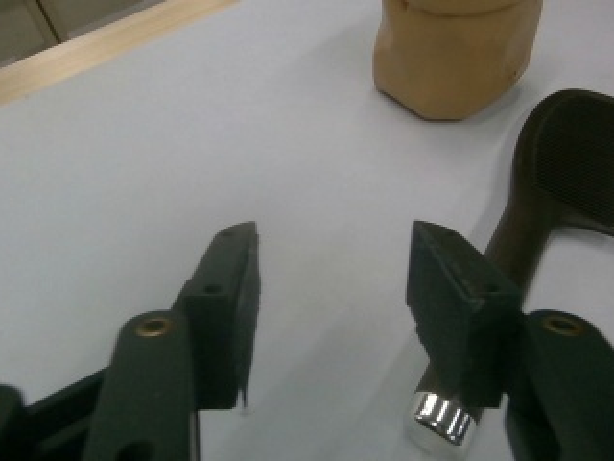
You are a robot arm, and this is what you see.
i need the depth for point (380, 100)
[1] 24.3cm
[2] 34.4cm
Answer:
[1]
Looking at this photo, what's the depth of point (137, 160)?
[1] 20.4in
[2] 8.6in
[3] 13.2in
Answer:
[2]
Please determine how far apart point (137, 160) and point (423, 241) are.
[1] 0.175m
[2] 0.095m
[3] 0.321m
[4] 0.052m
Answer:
[1]
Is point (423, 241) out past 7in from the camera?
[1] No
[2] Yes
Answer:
[1]
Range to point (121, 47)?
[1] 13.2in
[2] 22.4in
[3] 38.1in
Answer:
[1]
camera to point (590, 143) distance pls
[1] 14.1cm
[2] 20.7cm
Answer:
[2]
